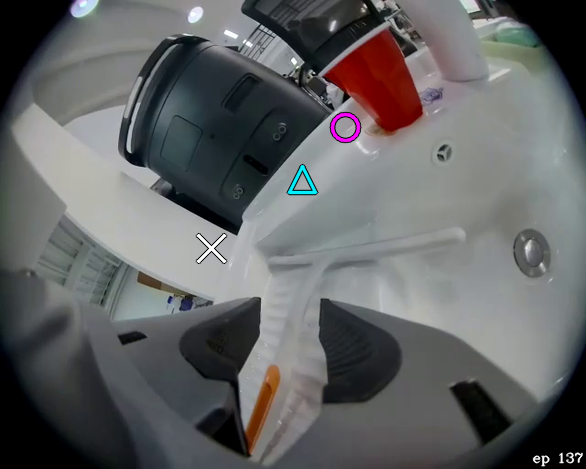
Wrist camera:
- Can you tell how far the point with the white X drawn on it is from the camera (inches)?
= 16.8
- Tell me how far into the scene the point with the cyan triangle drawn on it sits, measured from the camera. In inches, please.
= 7.8
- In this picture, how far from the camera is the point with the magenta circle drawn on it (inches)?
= 5.6
